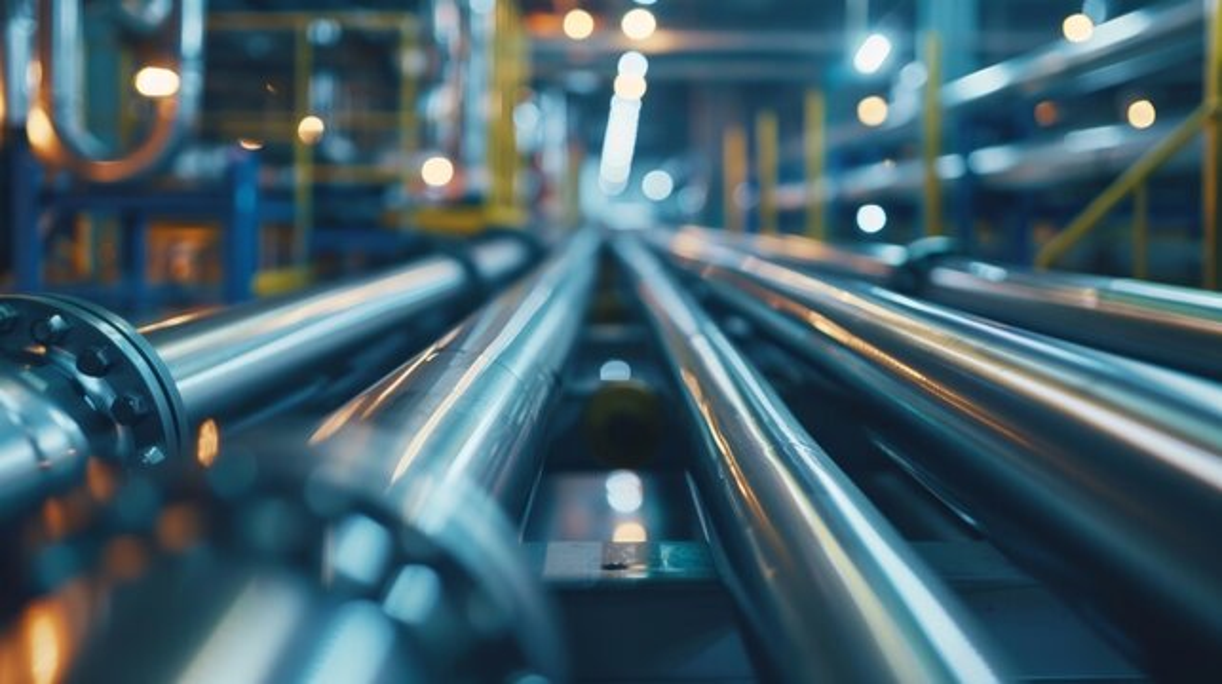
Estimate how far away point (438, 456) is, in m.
0.829
